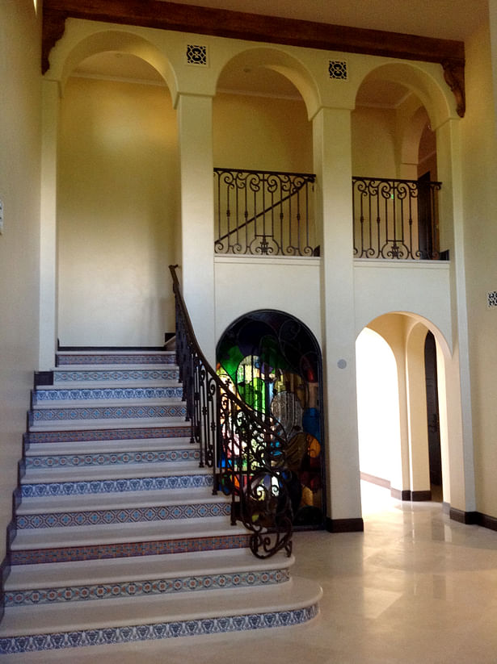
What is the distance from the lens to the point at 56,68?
6629mm

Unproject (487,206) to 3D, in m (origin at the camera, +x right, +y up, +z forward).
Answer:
(2.86, 1.51, 7.22)

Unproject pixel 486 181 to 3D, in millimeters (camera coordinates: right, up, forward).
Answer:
(2852, 1804, 7254)

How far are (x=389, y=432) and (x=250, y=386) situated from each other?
308 cm

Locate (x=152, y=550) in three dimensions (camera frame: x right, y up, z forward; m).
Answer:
(-0.72, -1.64, 4.54)

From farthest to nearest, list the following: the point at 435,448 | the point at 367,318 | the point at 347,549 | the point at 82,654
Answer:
the point at 435,448 → the point at 367,318 → the point at 347,549 → the point at 82,654

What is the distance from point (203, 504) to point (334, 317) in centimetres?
318

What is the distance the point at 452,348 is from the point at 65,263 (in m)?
5.42

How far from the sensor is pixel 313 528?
7.10 metres

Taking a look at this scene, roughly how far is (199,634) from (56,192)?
4.75m

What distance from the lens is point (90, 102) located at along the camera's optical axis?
877 cm

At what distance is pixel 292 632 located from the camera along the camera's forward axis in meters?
4.09

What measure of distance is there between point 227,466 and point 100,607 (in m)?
1.55

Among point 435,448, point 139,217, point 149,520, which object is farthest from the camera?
point 435,448

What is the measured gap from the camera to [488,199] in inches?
284

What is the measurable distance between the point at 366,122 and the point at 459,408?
4800mm

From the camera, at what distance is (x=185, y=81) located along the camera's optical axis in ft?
22.9

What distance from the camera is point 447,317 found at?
7.75m

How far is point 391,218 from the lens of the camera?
9516 mm

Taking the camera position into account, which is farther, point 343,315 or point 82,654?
point 343,315

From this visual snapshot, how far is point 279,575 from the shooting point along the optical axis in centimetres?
449

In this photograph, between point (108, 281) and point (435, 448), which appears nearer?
point (108, 281)

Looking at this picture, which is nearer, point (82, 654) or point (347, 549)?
point (82, 654)
